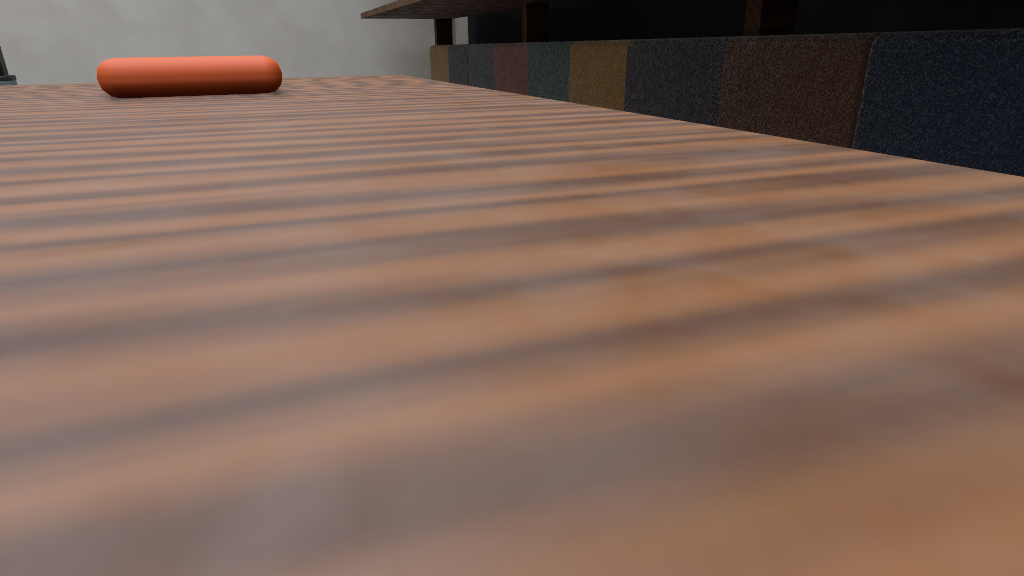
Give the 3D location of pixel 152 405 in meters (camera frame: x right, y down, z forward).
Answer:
(-0.055, 0.018, 0.094)

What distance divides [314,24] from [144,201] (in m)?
5.423

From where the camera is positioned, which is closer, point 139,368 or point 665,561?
point 665,561

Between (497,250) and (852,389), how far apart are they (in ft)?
0.303

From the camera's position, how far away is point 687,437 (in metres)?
0.085

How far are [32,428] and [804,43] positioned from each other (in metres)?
1.629

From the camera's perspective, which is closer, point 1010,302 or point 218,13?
point 1010,302

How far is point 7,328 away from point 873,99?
1485mm

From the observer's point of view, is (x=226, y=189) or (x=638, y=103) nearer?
(x=226, y=189)

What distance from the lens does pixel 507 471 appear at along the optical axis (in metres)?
0.079

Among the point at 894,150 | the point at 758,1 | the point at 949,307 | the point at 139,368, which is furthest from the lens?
the point at 758,1

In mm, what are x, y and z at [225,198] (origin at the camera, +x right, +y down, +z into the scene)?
(-105, -33, 226)

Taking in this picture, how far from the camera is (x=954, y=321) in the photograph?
0.119m

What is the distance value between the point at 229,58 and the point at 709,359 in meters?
0.786

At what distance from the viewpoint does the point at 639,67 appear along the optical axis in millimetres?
2035

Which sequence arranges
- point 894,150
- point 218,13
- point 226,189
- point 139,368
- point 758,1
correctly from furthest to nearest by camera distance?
point 218,13
point 758,1
point 894,150
point 226,189
point 139,368

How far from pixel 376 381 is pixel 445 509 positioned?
0.109ft

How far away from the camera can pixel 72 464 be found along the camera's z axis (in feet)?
0.266

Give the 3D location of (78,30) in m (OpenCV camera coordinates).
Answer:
(-3.137, -1.863, 4.461)

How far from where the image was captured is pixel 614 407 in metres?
0.092

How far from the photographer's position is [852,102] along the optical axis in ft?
4.333

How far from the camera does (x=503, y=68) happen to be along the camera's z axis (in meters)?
3.155

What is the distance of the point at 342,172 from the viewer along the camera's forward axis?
0.271 meters
